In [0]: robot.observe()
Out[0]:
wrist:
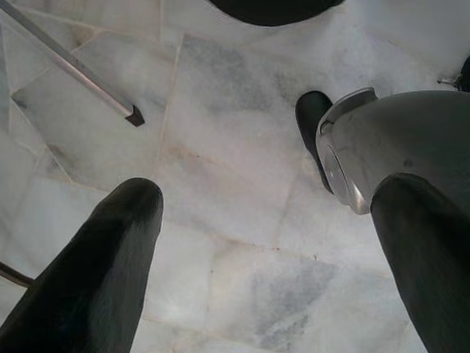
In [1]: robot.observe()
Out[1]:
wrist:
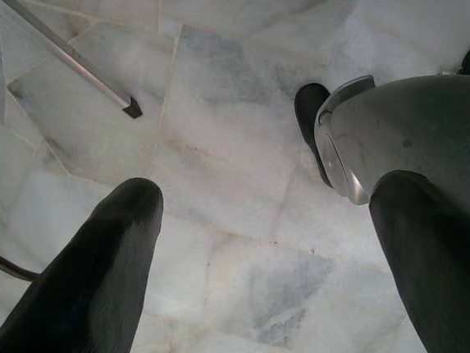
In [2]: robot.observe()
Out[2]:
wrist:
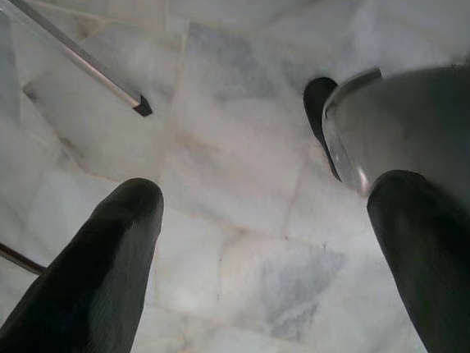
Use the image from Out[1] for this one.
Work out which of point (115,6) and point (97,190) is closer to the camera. Point (115,6)
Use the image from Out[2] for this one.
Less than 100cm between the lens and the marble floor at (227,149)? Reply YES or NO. YES
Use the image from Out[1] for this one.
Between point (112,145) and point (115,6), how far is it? 24cm
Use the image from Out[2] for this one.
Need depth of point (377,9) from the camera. 51cm
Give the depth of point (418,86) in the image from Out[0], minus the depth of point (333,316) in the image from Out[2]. -13cm
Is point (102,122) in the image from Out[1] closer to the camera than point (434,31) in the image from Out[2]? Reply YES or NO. NO
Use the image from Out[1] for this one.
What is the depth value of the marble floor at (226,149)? 61cm
